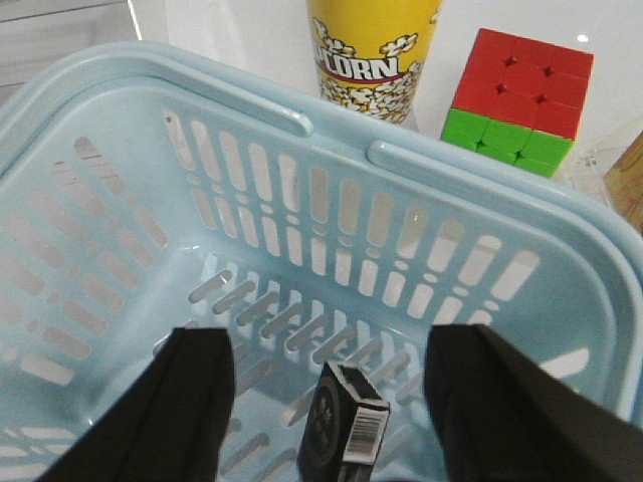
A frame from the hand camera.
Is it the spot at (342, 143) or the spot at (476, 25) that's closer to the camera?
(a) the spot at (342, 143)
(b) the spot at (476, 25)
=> a
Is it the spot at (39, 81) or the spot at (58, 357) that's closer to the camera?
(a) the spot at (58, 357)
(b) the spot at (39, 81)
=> b
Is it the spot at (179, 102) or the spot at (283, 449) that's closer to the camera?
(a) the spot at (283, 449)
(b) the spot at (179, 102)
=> b
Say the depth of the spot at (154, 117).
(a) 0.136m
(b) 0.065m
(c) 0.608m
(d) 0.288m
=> d
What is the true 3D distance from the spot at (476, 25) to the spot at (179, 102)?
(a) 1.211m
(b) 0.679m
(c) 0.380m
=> c
